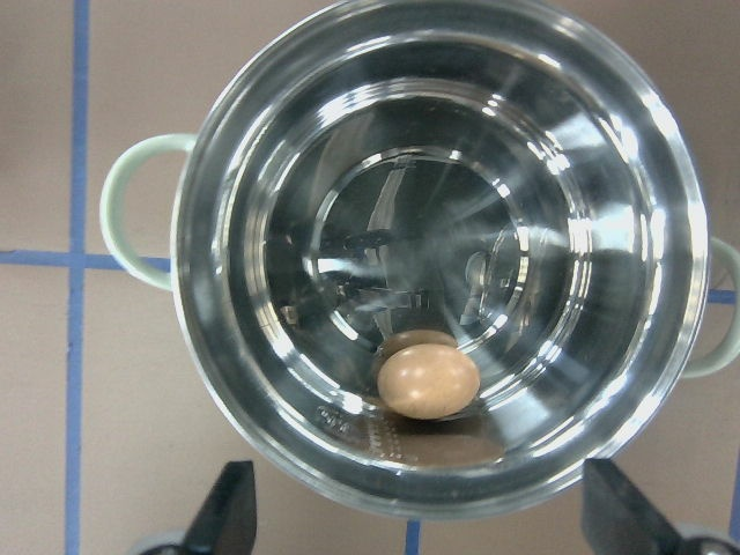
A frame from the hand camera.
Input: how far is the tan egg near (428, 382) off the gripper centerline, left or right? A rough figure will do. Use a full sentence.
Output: To be in line with the tan egg near (428, 382), the fingertips should slide 19 mm to the right.
